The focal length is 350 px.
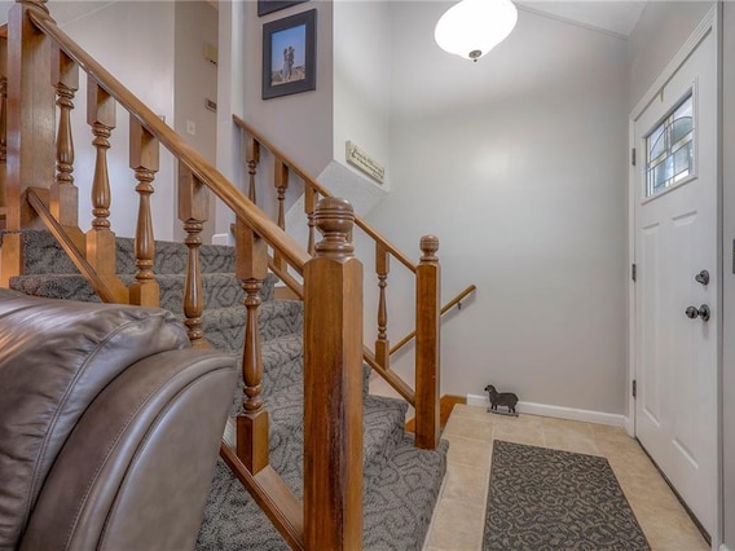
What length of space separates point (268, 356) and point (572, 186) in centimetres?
228

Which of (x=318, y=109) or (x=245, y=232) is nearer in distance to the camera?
(x=245, y=232)

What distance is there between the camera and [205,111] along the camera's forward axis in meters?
3.28

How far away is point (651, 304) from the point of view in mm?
1975

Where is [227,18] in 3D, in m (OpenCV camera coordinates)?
(-0.90, -1.65, 2.30)

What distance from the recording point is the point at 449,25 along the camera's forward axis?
1.88 metres

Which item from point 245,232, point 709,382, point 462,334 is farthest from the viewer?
point 462,334

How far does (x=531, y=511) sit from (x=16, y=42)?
281 centimetres

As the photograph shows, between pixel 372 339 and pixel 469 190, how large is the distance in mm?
1440

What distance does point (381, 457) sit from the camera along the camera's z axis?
4.82 ft

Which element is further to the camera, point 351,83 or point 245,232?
point 351,83

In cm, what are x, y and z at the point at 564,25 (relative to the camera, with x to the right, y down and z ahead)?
(138, -175, 244)

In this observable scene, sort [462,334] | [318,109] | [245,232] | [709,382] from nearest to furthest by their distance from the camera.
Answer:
[245,232] → [709,382] → [318,109] → [462,334]

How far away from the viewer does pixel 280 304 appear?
186cm

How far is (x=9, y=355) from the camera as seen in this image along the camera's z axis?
0.57 metres

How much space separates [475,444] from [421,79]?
2705 mm

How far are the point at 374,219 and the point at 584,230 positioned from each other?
156 cm

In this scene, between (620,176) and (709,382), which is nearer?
(709,382)

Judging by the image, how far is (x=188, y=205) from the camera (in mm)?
1059

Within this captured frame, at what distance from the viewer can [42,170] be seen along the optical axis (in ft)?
4.75

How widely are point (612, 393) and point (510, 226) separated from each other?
1328mm

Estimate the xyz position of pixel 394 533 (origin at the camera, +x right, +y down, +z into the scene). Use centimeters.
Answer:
(9, 84, 115)

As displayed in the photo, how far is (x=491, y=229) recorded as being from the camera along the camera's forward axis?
104 inches
